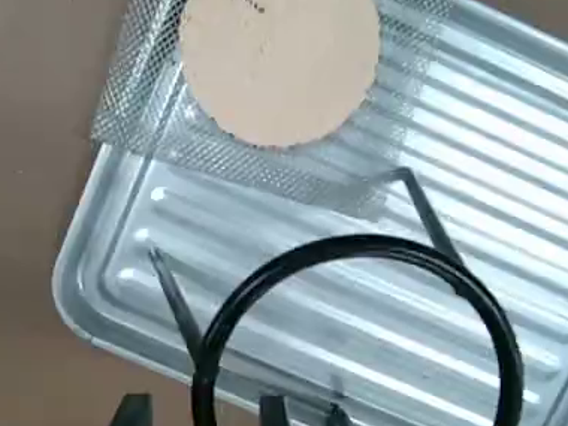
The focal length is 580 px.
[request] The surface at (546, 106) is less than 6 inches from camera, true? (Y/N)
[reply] N
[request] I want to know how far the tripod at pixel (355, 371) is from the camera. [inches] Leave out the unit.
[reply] 10.7
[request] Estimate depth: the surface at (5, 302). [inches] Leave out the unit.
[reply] 10.2
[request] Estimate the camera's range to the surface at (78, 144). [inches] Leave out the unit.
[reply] 10.0
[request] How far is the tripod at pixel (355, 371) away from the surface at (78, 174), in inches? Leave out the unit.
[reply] 6.2
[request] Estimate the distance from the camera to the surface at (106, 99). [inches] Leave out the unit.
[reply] 9.8
